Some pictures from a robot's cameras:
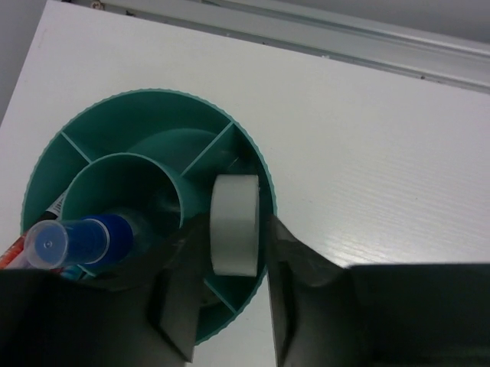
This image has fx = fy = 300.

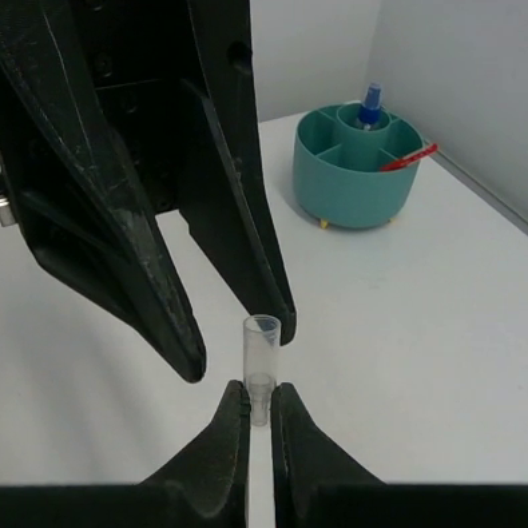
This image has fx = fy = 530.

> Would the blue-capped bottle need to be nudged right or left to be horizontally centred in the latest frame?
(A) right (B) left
B
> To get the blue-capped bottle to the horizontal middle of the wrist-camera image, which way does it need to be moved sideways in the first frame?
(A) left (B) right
B
